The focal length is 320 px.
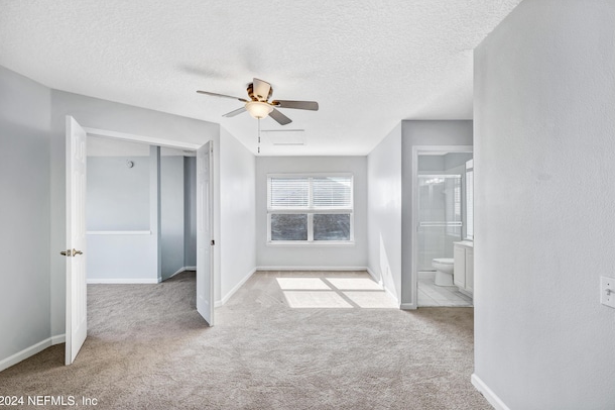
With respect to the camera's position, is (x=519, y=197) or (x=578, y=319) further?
(x=519, y=197)

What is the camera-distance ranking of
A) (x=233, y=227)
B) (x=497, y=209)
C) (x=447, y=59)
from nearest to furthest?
(x=497, y=209) < (x=447, y=59) < (x=233, y=227)

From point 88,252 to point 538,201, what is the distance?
666cm

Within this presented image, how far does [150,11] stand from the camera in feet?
6.27

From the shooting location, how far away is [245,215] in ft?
19.5

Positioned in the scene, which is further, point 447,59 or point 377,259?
point 377,259

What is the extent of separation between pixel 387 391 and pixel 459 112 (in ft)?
10.3

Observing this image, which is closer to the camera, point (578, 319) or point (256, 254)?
point (578, 319)

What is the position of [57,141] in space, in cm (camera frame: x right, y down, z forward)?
(-248, -63, 317)

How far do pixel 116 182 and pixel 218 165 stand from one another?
116 inches

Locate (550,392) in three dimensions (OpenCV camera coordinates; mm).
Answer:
(1228, 943, 1582)

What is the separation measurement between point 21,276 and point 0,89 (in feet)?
5.31

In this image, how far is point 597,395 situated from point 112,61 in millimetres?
3613

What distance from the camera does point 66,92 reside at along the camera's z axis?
3.21m

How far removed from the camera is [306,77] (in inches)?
112

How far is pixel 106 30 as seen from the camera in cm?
212

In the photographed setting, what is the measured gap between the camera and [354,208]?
22.6 ft

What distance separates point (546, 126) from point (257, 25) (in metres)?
1.78

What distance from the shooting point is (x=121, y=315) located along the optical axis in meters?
3.97

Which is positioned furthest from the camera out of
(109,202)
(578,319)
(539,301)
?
(109,202)

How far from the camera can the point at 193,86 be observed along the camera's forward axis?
3.06 meters

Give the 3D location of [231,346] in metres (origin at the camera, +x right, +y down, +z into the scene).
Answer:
(-0.73, 1.37, 3.06)

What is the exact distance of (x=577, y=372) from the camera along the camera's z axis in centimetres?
141
